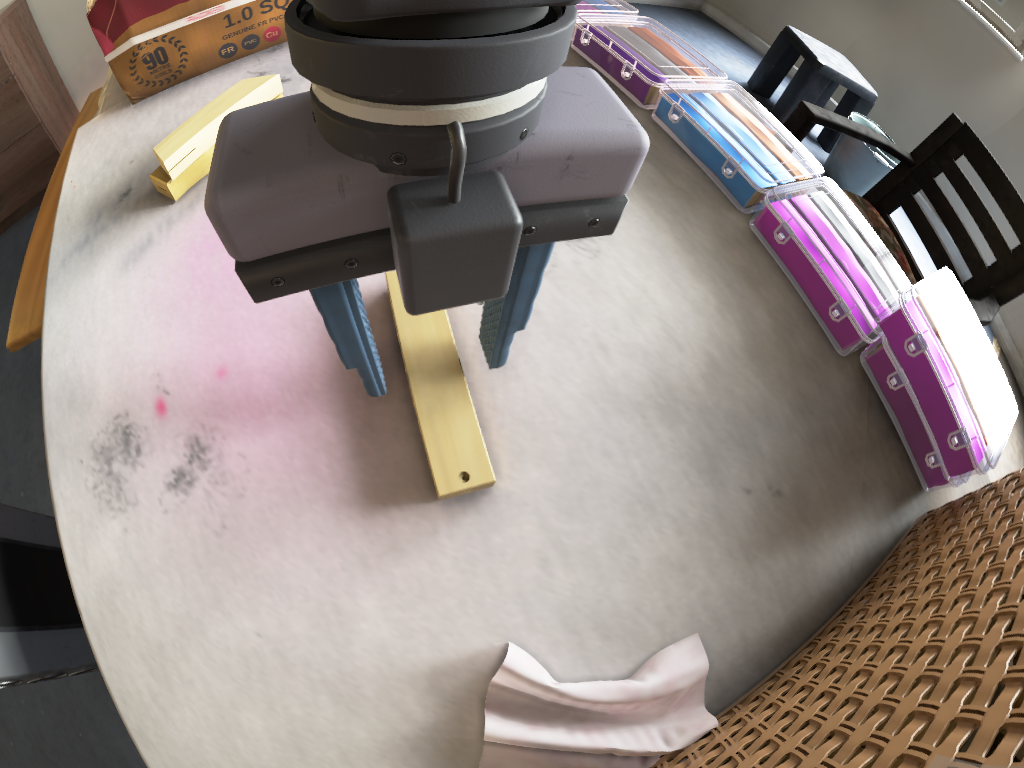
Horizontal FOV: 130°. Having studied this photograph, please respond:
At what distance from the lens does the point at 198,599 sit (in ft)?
0.709

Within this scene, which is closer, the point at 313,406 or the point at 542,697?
the point at 542,697

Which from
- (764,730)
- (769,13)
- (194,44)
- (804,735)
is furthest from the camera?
(769,13)

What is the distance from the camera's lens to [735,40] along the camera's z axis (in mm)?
2284

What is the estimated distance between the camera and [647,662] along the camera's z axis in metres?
0.240

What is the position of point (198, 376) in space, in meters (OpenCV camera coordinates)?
(-0.224, -0.005, 0.270)

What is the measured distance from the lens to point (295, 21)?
0.067 meters

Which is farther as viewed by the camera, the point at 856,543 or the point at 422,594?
the point at 856,543

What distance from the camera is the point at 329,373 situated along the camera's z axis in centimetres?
28.6

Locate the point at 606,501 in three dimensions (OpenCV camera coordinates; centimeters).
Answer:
(6.1, 7.5, 28.0)

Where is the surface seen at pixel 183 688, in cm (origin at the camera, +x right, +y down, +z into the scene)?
(-21.2, 19.6, 19.0)

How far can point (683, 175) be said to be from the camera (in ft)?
1.364

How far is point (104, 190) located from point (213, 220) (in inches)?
18.34

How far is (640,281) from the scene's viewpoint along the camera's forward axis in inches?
13.78

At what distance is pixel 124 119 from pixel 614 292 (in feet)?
2.136

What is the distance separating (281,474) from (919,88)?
10.843ft

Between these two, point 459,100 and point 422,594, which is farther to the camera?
point 422,594

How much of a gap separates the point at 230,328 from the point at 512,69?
0.296 m

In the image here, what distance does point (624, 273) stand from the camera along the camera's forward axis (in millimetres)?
351

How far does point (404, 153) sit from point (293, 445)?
0.745 ft

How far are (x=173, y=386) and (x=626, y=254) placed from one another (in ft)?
1.212

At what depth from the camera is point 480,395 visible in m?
0.295

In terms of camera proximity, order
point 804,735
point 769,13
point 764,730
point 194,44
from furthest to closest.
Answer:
point 769,13
point 194,44
point 764,730
point 804,735
